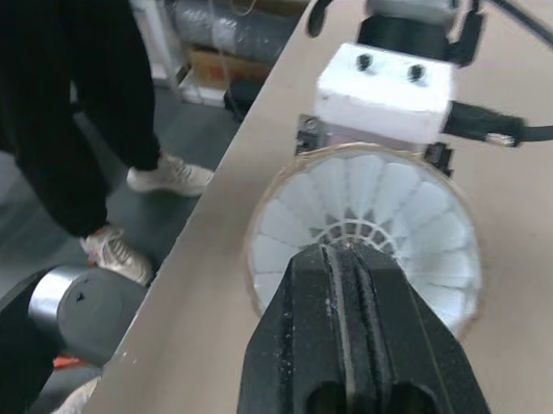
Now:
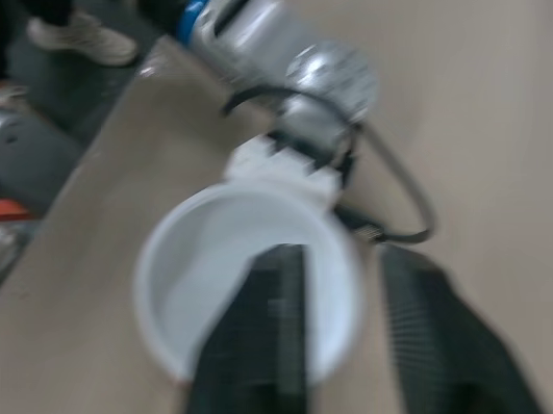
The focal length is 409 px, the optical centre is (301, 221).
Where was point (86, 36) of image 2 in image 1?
[173, 175]
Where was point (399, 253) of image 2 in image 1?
on the gripper
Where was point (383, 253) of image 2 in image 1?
on the gripper
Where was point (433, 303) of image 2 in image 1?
on the gripper
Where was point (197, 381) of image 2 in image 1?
on the gripper
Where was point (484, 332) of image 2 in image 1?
on the gripper
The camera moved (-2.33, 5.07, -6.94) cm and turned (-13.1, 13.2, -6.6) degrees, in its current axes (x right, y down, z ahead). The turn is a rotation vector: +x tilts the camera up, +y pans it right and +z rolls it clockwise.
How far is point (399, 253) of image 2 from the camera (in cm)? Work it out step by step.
In image 1: it moves with the camera, so can't triangulate
Estimated depth ≈ 9.1 cm
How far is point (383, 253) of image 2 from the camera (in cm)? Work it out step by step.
In image 1: it moves with the camera, so can't triangulate
Estimated depth ≈ 10.0 cm
